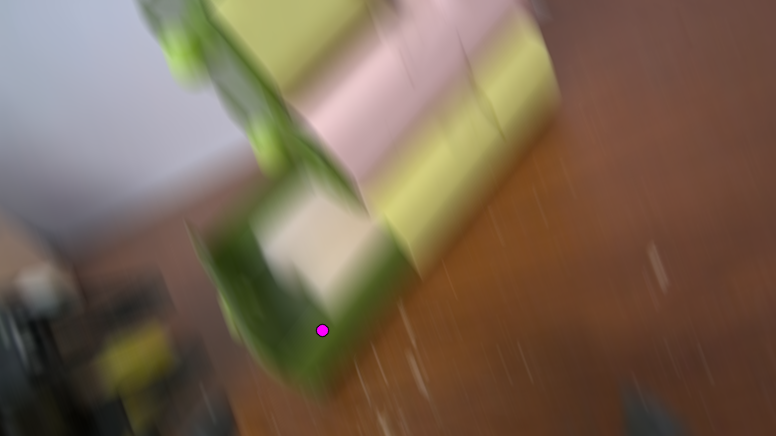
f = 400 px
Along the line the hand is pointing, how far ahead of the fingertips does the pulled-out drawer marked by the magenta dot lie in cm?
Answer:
14.2 centimetres
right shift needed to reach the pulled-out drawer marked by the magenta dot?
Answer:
No
